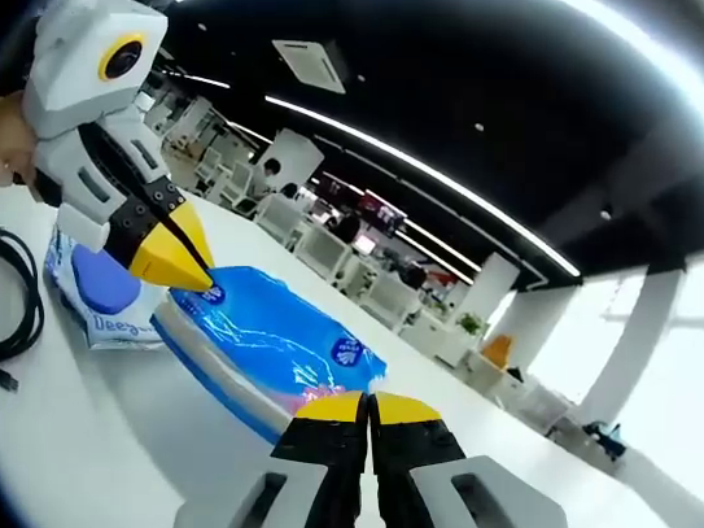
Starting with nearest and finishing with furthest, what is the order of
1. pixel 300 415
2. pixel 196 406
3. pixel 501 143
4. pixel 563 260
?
pixel 300 415 → pixel 196 406 → pixel 501 143 → pixel 563 260

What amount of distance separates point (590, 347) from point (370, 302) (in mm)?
2585

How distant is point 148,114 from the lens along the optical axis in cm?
198.6

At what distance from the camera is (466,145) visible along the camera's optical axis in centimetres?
296.6

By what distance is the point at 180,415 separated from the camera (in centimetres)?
14.5

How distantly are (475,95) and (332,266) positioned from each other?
7.340 ft

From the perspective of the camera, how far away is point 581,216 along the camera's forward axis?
2466 millimetres

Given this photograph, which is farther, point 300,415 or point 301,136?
point 301,136

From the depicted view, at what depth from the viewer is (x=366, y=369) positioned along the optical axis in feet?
0.462

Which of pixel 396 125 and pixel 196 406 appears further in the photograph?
pixel 396 125

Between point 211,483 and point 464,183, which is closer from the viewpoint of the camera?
point 211,483

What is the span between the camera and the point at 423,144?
11.341 feet

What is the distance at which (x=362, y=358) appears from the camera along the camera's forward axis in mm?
146

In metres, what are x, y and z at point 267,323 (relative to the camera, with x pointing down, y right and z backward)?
(0.033, -0.047, -0.146)

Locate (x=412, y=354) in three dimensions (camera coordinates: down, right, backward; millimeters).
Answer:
(275, 184, -788)

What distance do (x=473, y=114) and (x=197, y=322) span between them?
3.128 meters

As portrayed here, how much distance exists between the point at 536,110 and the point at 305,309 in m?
2.780

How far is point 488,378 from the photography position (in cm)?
248.2

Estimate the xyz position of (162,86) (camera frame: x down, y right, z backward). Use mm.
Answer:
(-3616, -3867, -3689)

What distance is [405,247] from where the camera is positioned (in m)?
4.637

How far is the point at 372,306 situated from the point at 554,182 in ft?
8.278

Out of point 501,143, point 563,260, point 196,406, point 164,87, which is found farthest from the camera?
point 164,87

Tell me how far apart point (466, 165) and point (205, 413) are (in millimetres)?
3824
